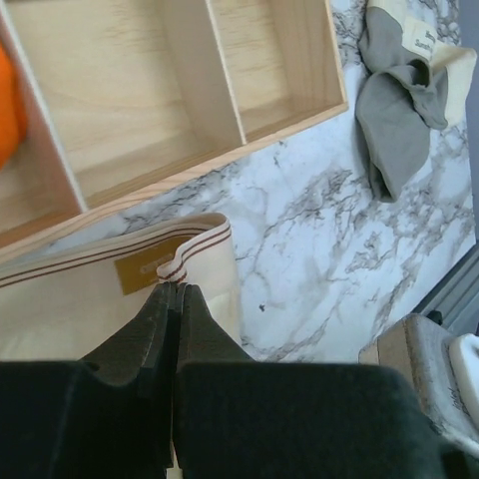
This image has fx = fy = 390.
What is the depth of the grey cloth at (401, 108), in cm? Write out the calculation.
Actual span ≈ 16.9 cm
Opposite edges: (401, 26), (401, 189)
Span in pixels = 189 - 26 = 163 px
Distance = focal length · actual span / span in pixels = 390 · 16.9 / 163 = 40.4 cm
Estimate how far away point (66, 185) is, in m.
0.18
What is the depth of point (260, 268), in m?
0.32
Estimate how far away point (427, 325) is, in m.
0.11
